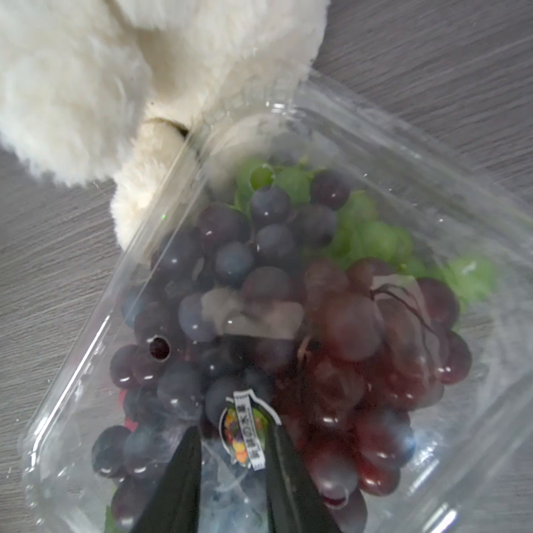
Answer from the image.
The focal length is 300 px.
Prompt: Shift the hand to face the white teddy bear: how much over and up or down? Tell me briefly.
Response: 0.042 m to the left and 0.095 m up should do it.

